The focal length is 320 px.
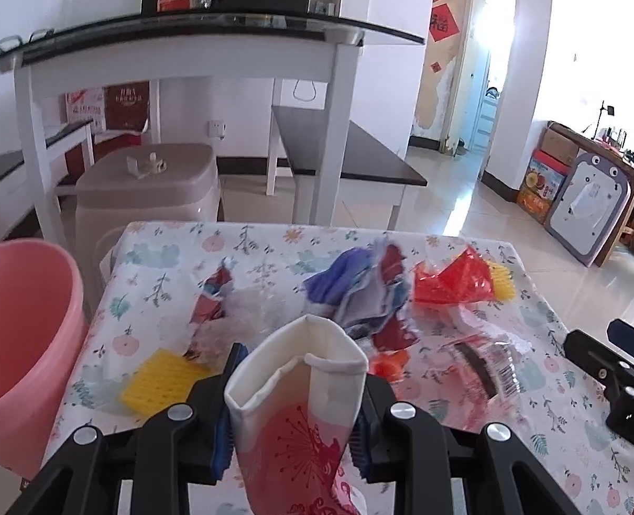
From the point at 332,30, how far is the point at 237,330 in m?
0.428

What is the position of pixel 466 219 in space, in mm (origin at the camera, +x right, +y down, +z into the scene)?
(903, -232, 1794)

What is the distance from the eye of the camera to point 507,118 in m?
2.120

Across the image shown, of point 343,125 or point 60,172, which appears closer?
point 343,125

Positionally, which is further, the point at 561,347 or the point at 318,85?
the point at 318,85

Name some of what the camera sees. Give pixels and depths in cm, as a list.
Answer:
- desk (169, 251): 31.9 cm
- crushed paper cup (300, 434): 7.9 cm

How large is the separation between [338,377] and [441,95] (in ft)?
11.497

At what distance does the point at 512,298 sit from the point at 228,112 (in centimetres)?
163.8

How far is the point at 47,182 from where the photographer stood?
476mm

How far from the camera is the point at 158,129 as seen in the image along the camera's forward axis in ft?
4.549

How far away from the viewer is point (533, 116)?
1846mm

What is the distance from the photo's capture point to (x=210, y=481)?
0.059m

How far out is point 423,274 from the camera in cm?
28.4

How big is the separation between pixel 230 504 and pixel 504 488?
6.28 inches

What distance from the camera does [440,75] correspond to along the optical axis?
107.20 inches

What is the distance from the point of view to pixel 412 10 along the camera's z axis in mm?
1366

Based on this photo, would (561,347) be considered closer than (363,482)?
No

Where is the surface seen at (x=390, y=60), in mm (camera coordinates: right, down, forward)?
(425, -1099, 1533)
